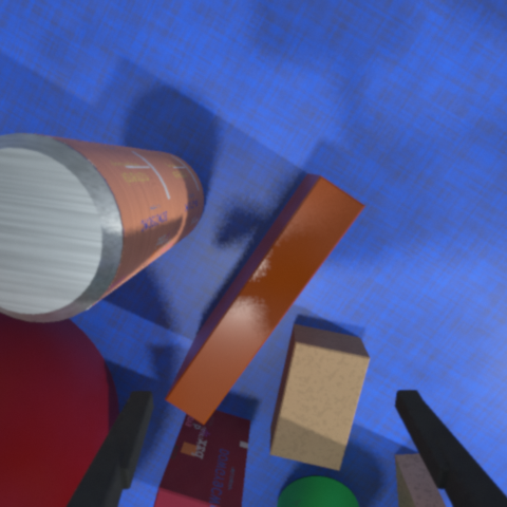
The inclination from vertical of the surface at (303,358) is 90°.
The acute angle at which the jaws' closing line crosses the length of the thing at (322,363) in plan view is 79°.
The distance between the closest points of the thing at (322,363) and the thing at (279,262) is 0.9 inches.
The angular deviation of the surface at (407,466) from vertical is 0°.
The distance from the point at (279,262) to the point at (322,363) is 3.2 inches.
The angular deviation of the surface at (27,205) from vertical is 90°.
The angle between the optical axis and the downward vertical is 12°.
